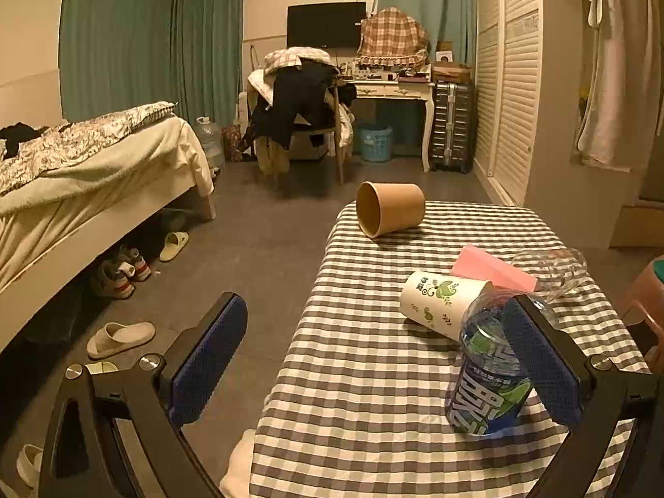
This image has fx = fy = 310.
Operator: To close the gap between the brown paper cup at pixel [390, 209] and the pink cup at pixel [493, 269] by moving only the pink cup at pixel [493, 269], which way should the arm slide it in the image, right or left?
Robot: left
Operator: With two side-by-side cameras at this spot, which would have the bigger pixel offset between views: the white floral paper cup at pixel [444, 303] or the brown paper cup at pixel [390, 209]?
Robot: the white floral paper cup
Operator: If you crop this photo a little at a time from the top edge, which of the white floral paper cup at pixel [444, 303] or the brown paper cup at pixel [390, 209] gets cut off first?
Robot: the brown paper cup
Operator: Knock the brown paper cup at pixel [390, 209] into the pink cup at pixel [493, 269]: which way does the pink cup at pixel [493, 269] go on camera, left or right?
Robot: right
Operator: Would it be a mistake to say the white floral paper cup at pixel [444, 303] is farther from the camera than the brown paper cup at pixel [390, 209]?
Robot: yes
